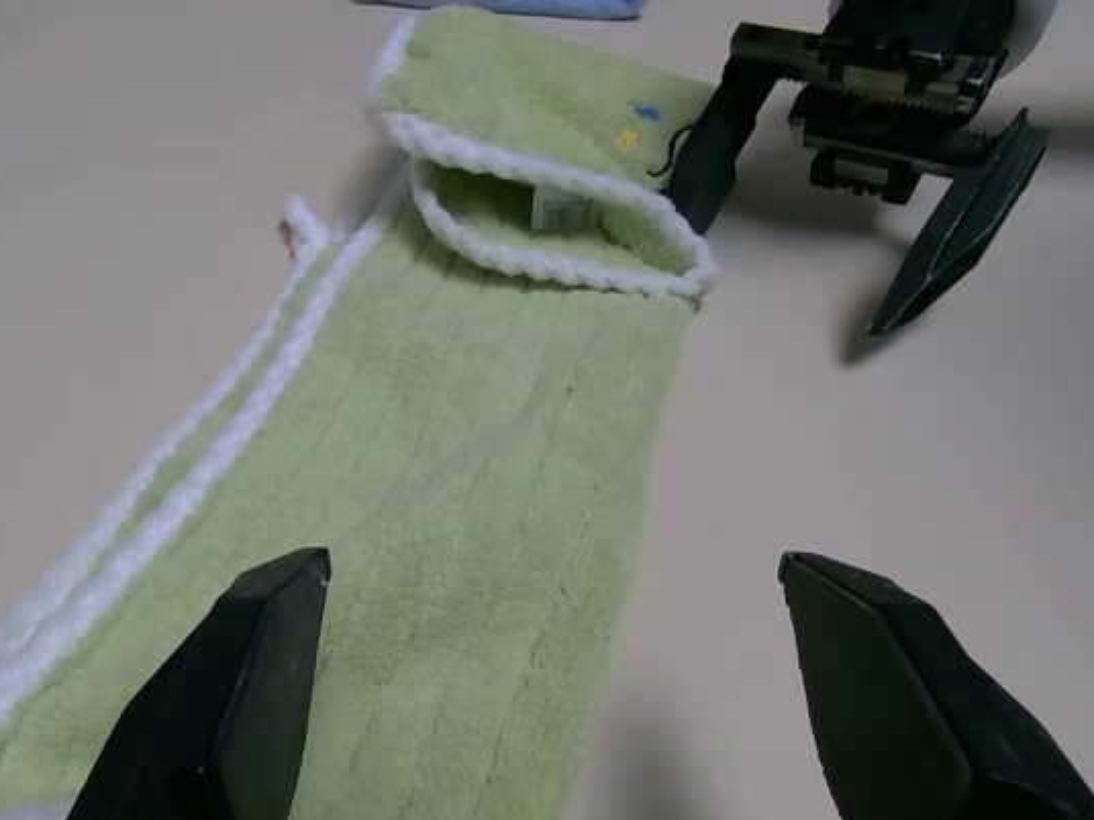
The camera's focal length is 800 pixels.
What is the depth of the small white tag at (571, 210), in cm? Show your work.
Real size ≈ 2.1 cm
Edges: (531, 210), (594, 210)
Size in pixels = 594 − 531 = 63 px
Distance = focal length × real size / size in pixels = 800 × 2.1 / 63 = 26.7 cm
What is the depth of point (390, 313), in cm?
24.2
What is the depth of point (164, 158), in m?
0.318
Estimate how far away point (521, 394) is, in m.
0.217
